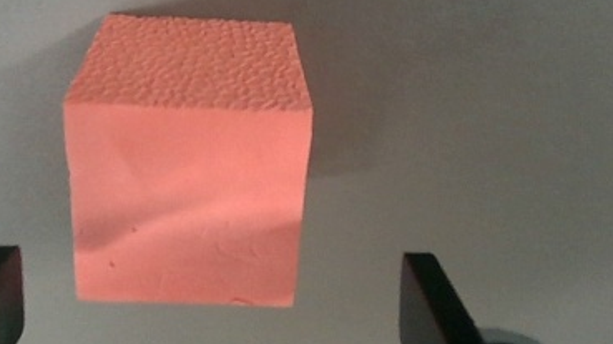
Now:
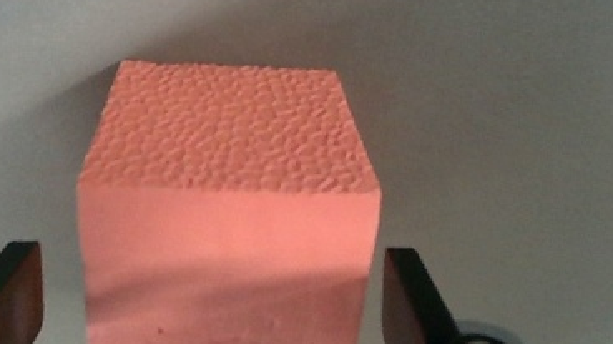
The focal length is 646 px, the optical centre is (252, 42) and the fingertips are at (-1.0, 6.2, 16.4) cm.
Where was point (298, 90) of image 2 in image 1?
[256, 37]
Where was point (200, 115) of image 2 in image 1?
[169, 54]
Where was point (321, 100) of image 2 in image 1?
[275, 45]
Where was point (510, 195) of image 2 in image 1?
[448, 135]
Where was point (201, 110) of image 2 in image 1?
[171, 51]
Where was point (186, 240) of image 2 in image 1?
[152, 150]
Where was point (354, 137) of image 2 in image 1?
[298, 71]
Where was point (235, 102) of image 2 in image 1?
[200, 45]
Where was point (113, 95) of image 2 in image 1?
[97, 39]
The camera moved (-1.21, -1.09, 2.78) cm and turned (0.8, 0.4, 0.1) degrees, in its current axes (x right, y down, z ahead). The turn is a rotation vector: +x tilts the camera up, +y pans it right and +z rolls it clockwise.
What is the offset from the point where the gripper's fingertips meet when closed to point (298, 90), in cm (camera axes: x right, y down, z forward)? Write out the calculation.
In image 1: (256, 37)
Lens distortion: small
Corrected for the turn = (256, 37) rotated by (-0.8, -0.4, -0.1) degrees = (251, 46)
Parallax in x = 251 - 298 = -47 px
Pixels from centre = 251 - 252 = -1 px
Depth = (focal length * move right - pixels from centre * move ahead) / parallax = (646 * (-1.21) - (-1) * 2.78) / (-47) = (-781.66 - (-2.78)) / (-47) = -778.88 / (-47) = 16.6 cm
Right of the camera = (x - centre x) * depth / focal length = (298 - 252) * 16.6 / 646 = 1.2 cm
Down from the camera = (y - centre y) * depth / focal length = (90 - 42) * 16.6 / 646 = 1.2 cm
From the fingertips = (right, down, depth) - fingertips = (1.2, 1.2, 16.6) - (-1.0, 6.2, 16.4) = (2.2, -5.0, 0.2) cm
Between the fingers? no
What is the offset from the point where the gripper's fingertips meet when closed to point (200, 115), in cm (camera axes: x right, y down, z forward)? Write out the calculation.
In image 1: (169, 54)
Lens distortion: small
Corrected for the turn = (169, 54) rotated by (-0.8, -0.4, -0.1) degrees = (164, 63)
Parallax in y = 63 - 115 = -52 px
Pixels from centre = 63 - 42 = 21 px
Depth = (focal length * move down - pixels from centre * move ahead) / parallax = (646 * (-1.09) - 21 * 2.78) / (-52) = (-704.14 - 58.38) / (-52) = -762.52 / (-52) = 14.7 cm
Right of the camera = (x - centre x) * depth / focal length = (200 - 252) * 14.7 / 646 = -1.2 cm
Down from the camera = (y - centre y) * depth / focal length = (115 - 42) * 14.7 / 646 = 1.7 cm
From the fingertips = (right, down, depth) - fingertips = (-1.2, 1.7, 14.7) - (-1.0, 6.2, 16.4) = (-0.2, -4.5, -1.7) cm
Between the fingers? no
